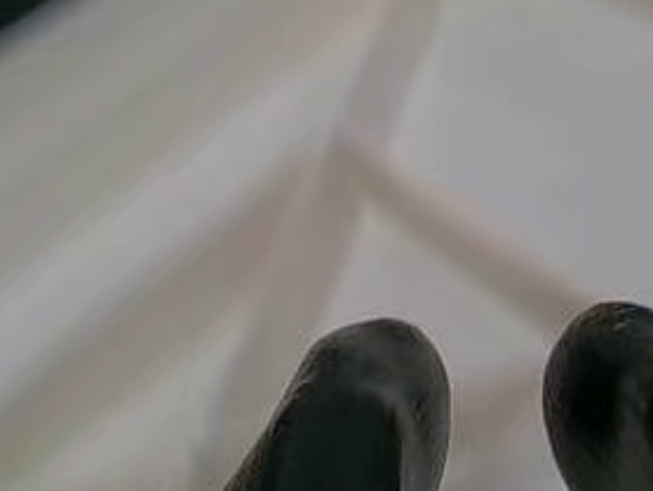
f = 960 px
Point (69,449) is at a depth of nineteen centimetres.
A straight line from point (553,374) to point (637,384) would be two centimetres long.
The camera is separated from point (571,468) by nine centimetres.
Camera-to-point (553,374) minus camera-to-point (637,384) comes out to two centimetres.
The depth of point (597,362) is eight centimetres.
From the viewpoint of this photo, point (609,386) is eight centimetres away.
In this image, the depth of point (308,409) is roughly eight centimetres.
